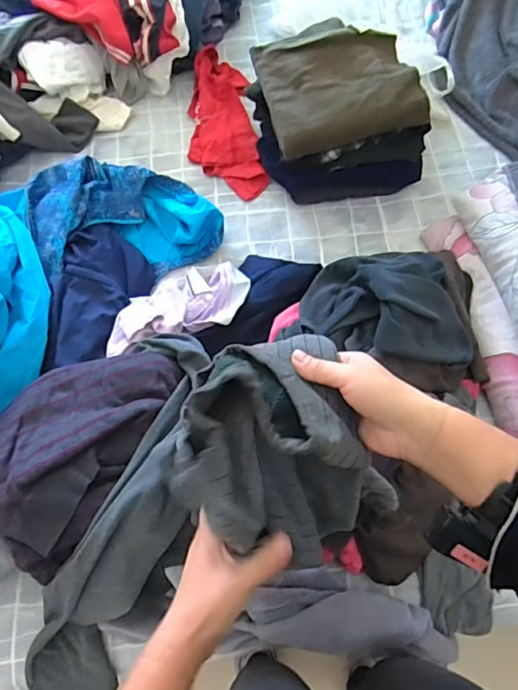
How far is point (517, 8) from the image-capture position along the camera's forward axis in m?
1.162

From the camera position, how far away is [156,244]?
3.355 feet

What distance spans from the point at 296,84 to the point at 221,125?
22.8cm

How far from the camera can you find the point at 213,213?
3.269 feet

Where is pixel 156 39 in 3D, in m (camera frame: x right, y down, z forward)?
(-0.221, -0.659, 1.082)

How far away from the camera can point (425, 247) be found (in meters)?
1.040

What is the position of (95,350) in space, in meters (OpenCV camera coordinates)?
(-0.278, 0.009, 0.852)

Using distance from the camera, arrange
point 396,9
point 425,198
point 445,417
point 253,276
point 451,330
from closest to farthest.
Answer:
point 445,417 → point 451,330 → point 253,276 → point 425,198 → point 396,9

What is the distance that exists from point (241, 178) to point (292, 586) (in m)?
0.811

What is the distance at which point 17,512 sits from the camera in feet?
2.158

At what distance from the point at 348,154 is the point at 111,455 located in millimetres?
709

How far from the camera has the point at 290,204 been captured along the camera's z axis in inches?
42.96

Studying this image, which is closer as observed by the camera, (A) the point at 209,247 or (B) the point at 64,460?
(B) the point at 64,460

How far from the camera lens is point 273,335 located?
88.9cm

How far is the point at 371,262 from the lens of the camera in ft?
2.911

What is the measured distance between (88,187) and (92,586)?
27.61 inches

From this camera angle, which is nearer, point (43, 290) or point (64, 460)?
point (64, 460)

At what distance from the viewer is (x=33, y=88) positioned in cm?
106.9

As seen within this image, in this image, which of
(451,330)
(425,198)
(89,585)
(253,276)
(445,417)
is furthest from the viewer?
(425,198)

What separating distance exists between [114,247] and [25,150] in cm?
34.1

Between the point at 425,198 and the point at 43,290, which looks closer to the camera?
the point at 43,290

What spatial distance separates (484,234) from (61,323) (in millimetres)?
771

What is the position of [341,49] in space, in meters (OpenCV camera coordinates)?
(0.160, -0.573, 0.971)
